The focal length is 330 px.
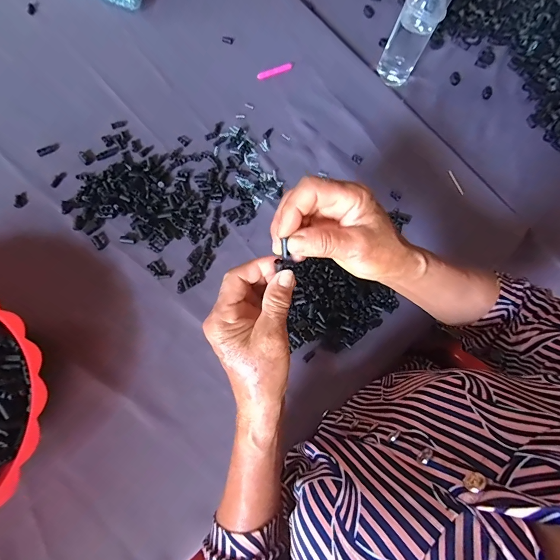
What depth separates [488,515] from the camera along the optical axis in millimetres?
171

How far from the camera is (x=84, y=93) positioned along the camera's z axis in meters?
0.491

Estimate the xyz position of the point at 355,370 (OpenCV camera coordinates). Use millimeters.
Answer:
(102, 122, 452)

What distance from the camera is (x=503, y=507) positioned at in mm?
169

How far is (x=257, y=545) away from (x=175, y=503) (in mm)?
136

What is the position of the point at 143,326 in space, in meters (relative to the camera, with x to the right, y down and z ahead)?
(-0.165, 0.057, 0.403)

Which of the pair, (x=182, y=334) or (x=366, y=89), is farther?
(x=366, y=89)

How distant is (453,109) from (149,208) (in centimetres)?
55.9

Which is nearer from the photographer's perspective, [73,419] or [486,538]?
[486,538]

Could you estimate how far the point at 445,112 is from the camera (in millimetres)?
600

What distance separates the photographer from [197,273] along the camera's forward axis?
1.399 feet

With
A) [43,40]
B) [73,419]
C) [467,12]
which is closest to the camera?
[73,419]

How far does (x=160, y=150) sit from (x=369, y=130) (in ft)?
1.079

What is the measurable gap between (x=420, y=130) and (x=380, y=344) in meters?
0.373

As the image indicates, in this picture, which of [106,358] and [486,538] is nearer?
[486,538]

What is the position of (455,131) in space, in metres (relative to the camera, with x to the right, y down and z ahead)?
(0.310, -0.263, 0.589)

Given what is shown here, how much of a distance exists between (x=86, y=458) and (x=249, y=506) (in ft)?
0.674

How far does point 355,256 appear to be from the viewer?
253 millimetres

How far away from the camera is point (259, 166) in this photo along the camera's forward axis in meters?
0.490

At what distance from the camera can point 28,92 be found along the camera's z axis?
480mm

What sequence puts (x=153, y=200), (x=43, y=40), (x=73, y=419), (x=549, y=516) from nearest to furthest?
1. (x=549, y=516)
2. (x=73, y=419)
3. (x=153, y=200)
4. (x=43, y=40)

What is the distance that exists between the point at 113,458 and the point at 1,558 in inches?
4.90

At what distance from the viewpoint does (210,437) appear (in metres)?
0.382
